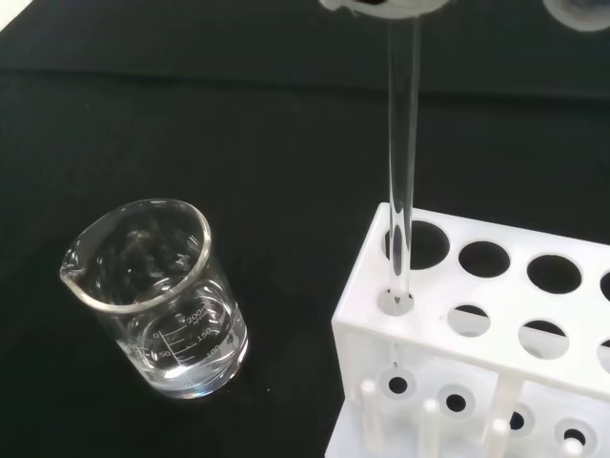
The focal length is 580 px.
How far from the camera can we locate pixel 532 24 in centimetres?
50.6

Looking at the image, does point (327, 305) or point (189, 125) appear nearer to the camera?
point (327, 305)

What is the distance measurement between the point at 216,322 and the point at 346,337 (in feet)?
0.25

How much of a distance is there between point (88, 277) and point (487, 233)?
0.626 feet

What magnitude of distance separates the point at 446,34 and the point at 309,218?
234 mm

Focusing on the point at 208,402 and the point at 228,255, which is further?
the point at 228,255

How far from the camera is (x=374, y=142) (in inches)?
17.23

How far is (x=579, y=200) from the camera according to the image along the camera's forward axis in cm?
37.6

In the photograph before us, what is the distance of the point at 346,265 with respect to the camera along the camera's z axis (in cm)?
36.8

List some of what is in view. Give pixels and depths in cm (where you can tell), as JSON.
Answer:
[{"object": "glass rod", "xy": [402, 181]}, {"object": "rack", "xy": [496, 330], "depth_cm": 23.3}]

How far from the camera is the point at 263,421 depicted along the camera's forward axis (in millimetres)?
309

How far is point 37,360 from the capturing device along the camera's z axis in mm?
353

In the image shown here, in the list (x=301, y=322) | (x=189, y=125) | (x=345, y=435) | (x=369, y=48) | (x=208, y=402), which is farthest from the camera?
(x=369, y=48)

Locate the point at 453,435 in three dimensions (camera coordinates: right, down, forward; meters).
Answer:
(0.072, 0.102, 0.291)

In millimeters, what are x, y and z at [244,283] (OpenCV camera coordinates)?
(-40, 34, 369)

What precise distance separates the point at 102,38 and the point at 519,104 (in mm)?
405

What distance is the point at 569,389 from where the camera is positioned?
219mm

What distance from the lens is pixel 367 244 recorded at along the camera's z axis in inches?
10.63
